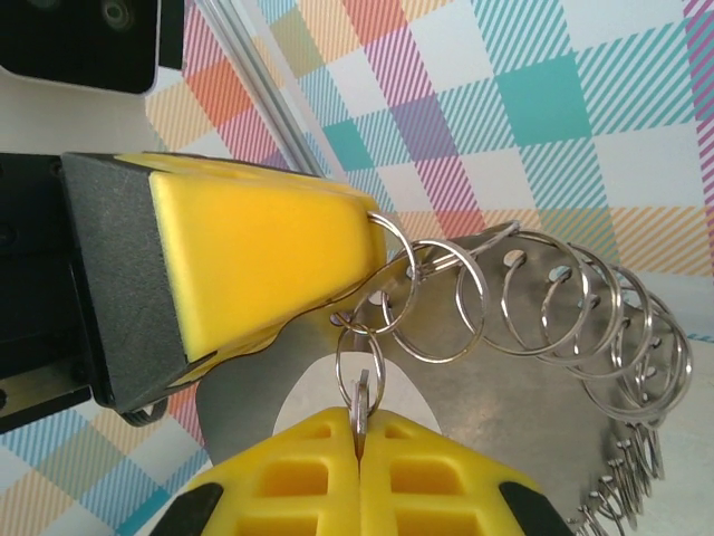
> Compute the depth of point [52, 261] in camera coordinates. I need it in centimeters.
Maybe 11 centimeters.
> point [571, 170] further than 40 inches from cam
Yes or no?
no
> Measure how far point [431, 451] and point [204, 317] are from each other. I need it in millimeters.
roughly 44 millimeters
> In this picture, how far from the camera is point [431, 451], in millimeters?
The camera is 72 millimeters from point [431, 451].
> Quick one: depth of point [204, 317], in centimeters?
8 centimeters from the camera.
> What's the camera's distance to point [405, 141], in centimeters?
Around 65 centimeters.
